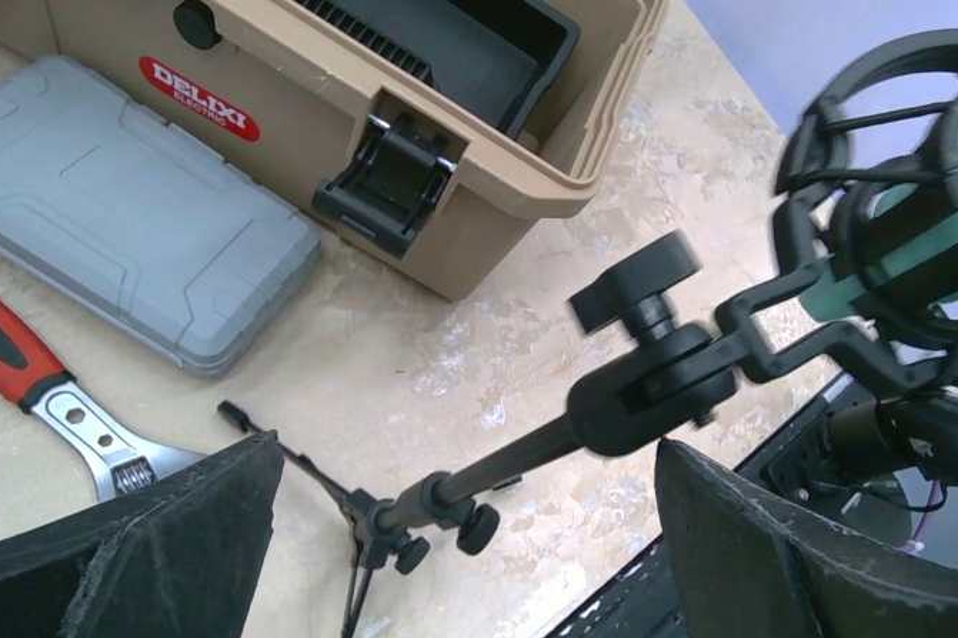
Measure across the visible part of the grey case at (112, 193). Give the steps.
True span ≈ 12.1 cm
Edge pixels: (53, 284), (161, 118)
Span in the image = √((161 − 53)² + (284 − 118)²) = 198 px
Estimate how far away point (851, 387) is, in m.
0.61
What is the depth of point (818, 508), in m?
0.52
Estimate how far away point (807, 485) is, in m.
0.52
